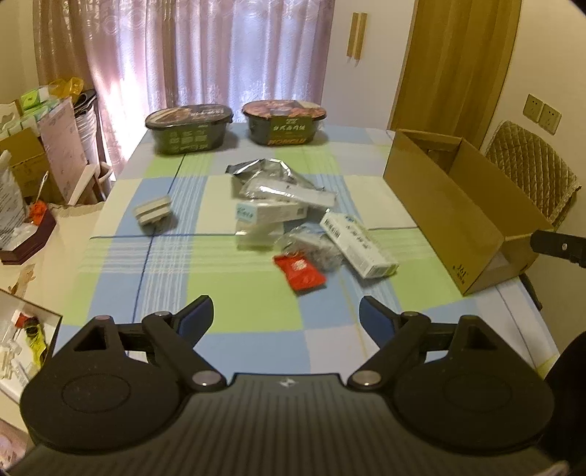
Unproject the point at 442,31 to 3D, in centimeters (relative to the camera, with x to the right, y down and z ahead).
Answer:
(48.6, -63.5, 57.6)

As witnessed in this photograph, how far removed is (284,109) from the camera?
61.2cm

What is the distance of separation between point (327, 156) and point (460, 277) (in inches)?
16.28

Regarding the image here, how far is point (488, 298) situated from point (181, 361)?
1.587ft

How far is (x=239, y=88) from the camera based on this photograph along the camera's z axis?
143.2 centimetres

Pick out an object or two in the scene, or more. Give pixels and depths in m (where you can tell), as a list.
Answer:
- small grey block (154,212): 0.385 m
- long white box (271,212): 0.386 m
- red sachet (299,271): 0.368 m
- open cardboard box (440,205): 0.412 m
- quilted chair (531,172)
- silver foil pouch (267,171): 0.461 m

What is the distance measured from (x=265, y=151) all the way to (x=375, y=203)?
28.4 centimetres

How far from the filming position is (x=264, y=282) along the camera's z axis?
370mm

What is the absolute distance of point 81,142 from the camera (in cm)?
109.2

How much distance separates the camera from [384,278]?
391 millimetres

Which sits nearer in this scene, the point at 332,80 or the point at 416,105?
the point at 416,105

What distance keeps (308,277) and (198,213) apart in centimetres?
22.5

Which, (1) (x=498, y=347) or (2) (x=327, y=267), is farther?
(2) (x=327, y=267)

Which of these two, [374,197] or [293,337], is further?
[374,197]

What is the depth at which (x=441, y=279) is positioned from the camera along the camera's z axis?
39.4cm

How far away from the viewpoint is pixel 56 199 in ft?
2.75

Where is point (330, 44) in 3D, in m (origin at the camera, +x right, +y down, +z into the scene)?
(0.231, -1.018, 1.206)

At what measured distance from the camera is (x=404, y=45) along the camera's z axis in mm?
643
